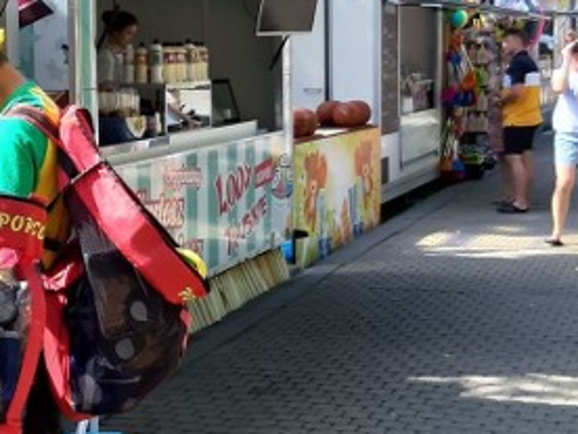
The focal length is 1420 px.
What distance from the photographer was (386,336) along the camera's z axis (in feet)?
29.9

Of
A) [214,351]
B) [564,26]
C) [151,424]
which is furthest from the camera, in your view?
[564,26]

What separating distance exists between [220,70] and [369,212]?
2.93 metres

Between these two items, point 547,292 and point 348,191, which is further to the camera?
point 348,191

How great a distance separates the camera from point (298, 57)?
13900 mm

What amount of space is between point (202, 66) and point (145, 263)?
6425mm

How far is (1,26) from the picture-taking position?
7.16m

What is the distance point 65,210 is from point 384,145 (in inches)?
460

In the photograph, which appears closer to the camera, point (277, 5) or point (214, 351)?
point (214, 351)

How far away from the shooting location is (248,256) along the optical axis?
1003cm

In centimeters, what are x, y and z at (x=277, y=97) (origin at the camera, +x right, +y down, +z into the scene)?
(-10, -96, 1148)

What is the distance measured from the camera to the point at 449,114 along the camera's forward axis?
19273mm

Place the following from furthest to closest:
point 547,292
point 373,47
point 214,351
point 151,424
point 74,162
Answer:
point 373,47, point 547,292, point 214,351, point 151,424, point 74,162

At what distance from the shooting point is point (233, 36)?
11659 mm

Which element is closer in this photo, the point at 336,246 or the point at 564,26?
the point at 336,246

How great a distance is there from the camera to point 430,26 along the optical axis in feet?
63.2

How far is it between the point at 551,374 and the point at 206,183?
2.46 meters

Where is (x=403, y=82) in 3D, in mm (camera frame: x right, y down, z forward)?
(1344, -1603, 17278)

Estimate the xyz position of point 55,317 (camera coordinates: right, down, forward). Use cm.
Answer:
(-66, 28, 395)

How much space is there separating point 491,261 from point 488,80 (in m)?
9.04

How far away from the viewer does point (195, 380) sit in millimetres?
7891

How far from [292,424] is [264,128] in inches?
191

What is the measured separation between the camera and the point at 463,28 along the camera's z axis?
19772mm
